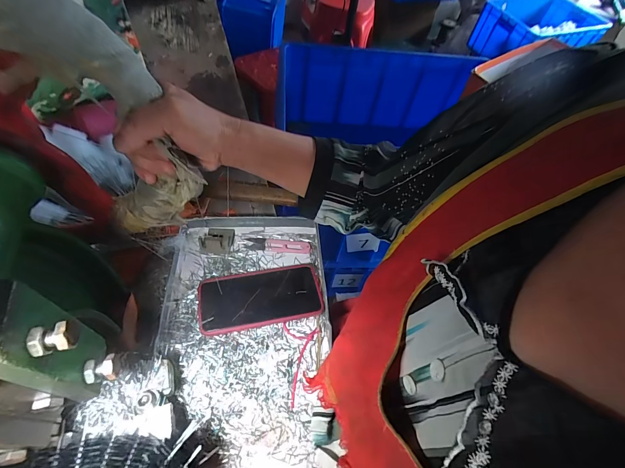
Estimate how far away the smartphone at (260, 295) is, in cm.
42.1
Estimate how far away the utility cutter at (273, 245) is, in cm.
48.9
